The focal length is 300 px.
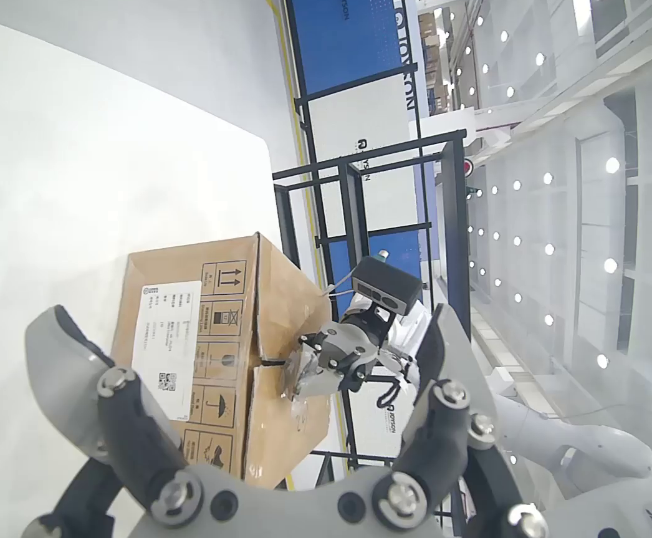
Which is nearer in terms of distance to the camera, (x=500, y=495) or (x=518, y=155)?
(x=500, y=495)

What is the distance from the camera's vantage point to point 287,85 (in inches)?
112.81

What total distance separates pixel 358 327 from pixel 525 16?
545.7 cm

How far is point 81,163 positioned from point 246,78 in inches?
86.68

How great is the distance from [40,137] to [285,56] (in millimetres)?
3288

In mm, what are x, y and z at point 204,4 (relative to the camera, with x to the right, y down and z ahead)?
(-679, -1498, 1654)

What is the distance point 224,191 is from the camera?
1.708 ft

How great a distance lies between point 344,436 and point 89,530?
3737 millimetres

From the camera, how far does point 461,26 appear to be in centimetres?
431.1

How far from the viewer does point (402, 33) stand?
2770mm

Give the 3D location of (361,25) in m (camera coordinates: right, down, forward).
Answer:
(0.321, -2.185, 2.814)

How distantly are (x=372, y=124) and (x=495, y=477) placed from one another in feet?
10.649

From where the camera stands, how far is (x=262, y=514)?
0.049 meters

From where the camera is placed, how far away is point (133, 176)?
0.325 m

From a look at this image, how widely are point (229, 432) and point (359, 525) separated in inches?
8.06

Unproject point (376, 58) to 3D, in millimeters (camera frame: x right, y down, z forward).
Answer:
(449, -1898, 2851)

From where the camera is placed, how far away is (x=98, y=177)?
11.03 inches

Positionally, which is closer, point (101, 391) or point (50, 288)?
point (101, 391)

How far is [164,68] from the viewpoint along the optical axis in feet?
4.255

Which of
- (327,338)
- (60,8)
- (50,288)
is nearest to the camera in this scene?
(50,288)

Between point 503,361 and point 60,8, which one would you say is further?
point 503,361

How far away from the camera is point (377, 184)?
3086 mm

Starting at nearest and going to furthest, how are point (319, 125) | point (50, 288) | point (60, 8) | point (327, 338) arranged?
point (50, 288) → point (327, 338) → point (60, 8) → point (319, 125)
